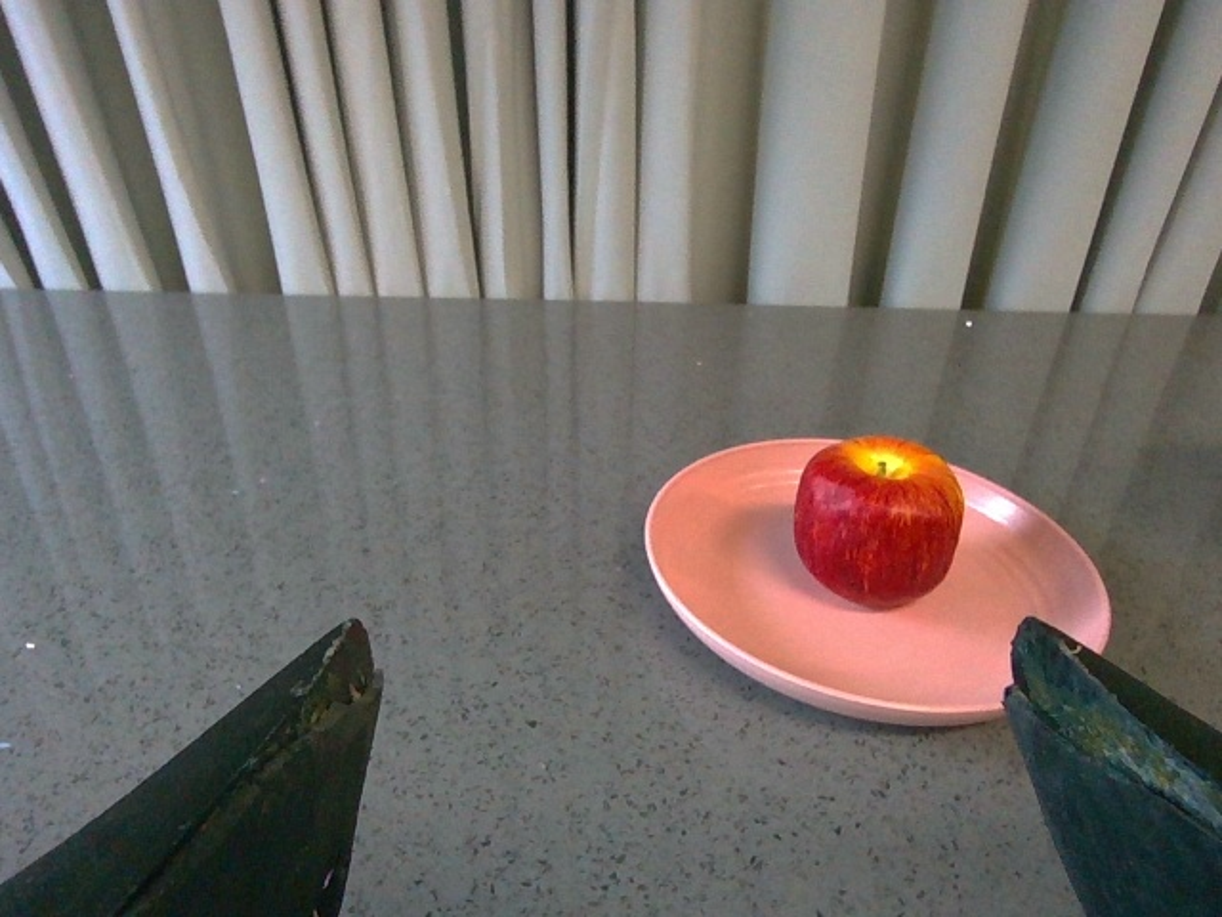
For my lab report, what is the width of the apple at pixel (881,497)?
(1) 0.066 m (2) 0.135 m
(1) 0.066 m
Range to the shallow pink plate at pixel (923,663)?
(1) 0.457 m (2) 0.983 m (3) 0.311 m (4) 0.670 m
(3) 0.311 m
distance from camera to the apple at pixel (881,497)?
(1) 0.304 m (2) 0.537 m
(1) 0.304 m
